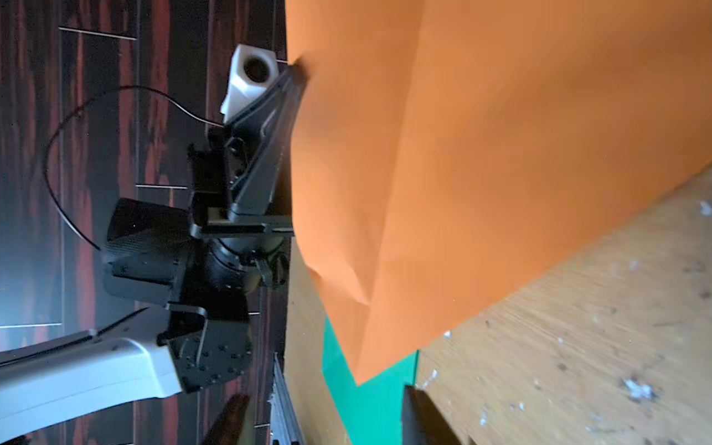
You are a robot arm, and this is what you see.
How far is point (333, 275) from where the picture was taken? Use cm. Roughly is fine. approximately 18 centimeters
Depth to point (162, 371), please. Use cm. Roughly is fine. approximately 28 centimeters
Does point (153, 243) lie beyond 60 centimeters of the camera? no
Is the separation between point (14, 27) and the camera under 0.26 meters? no
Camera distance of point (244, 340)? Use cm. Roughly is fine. approximately 29 centimeters
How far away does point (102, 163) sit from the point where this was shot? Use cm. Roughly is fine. approximately 59 centimeters
